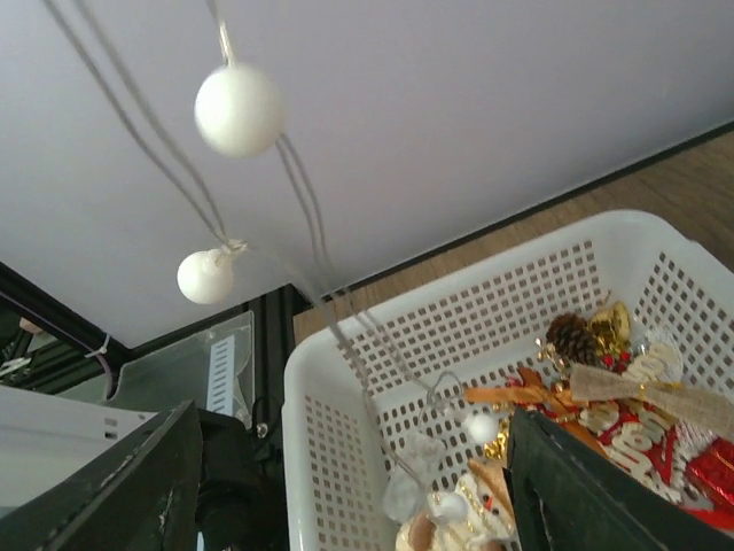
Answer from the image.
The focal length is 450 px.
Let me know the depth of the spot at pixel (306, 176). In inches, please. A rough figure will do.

21 inches

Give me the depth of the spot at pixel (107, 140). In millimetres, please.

462 millimetres

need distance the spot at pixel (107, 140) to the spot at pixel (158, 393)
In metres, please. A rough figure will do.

0.34 metres

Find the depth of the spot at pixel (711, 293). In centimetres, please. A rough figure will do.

32 centimetres

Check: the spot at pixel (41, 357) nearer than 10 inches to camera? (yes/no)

no

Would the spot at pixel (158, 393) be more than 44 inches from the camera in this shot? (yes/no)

no

